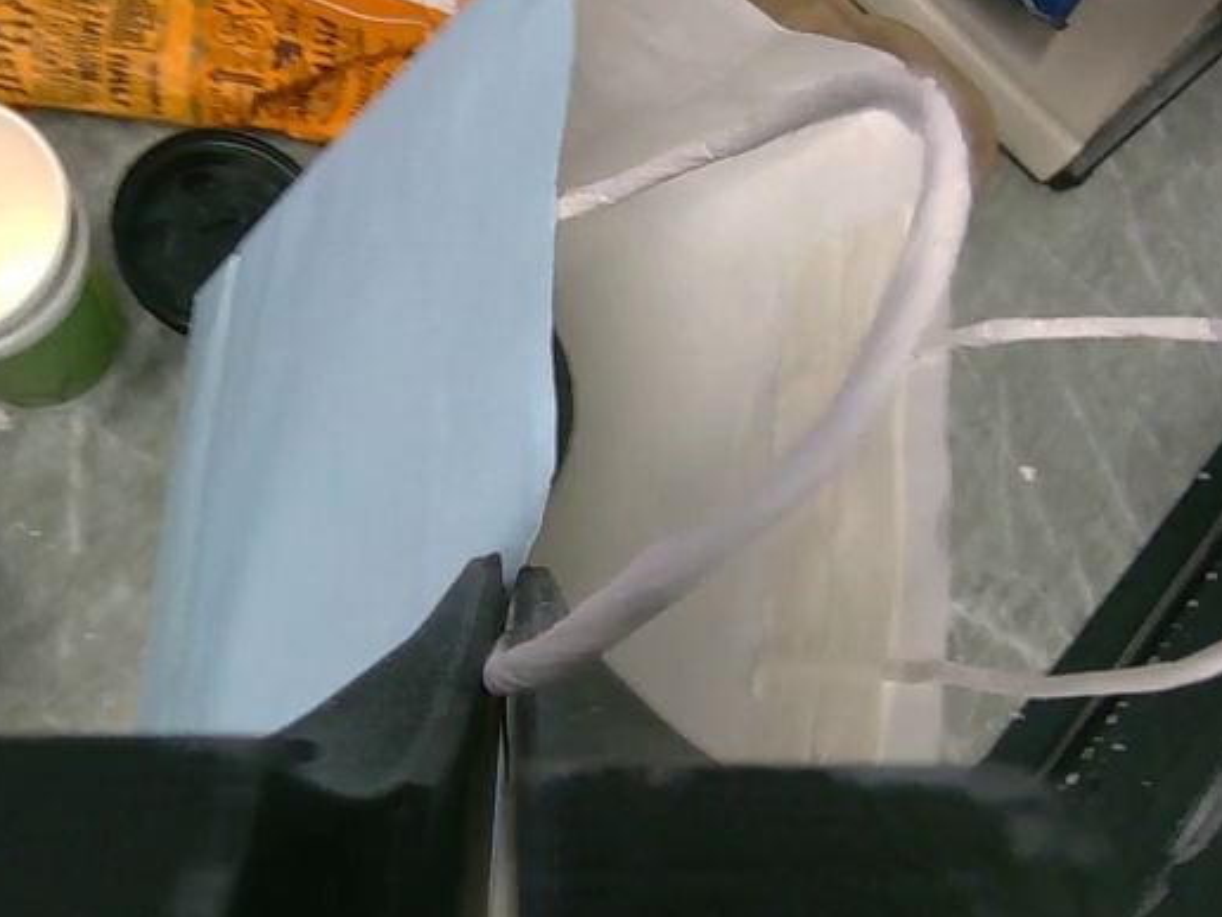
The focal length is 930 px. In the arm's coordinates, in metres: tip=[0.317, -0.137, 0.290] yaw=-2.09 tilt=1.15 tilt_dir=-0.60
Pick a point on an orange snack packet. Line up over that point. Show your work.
Orange snack packet: at (193, 13)
Going straight down, the gripper lands at: (440, 670)
Offset right in the image: about -0.126 m
Offset up in the image: about 0.284 m
Image right, in the arm's axes = (cos(yaw), sin(yaw)) = (cos(-2.09), sin(-2.09)) = (-0.496, -0.868)
Image up, in the arm's axes = (-sin(yaw), cos(yaw)) = (0.868, -0.496)
Move = offset right * image right + offset up * image up = -0.126 * (-0.496, -0.868) + 0.284 * (0.868, -0.496) = (0.309, -0.031) m
New position = tip + move = (0.317, -0.137) + (0.309, -0.031) = (0.626, -0.168) m
Distance to move = sqrt(0.309^2 + (-0.031)^2) = 0.311 m
Already lined up (within 0.02 m)? 0.311 >= 0.02, so no
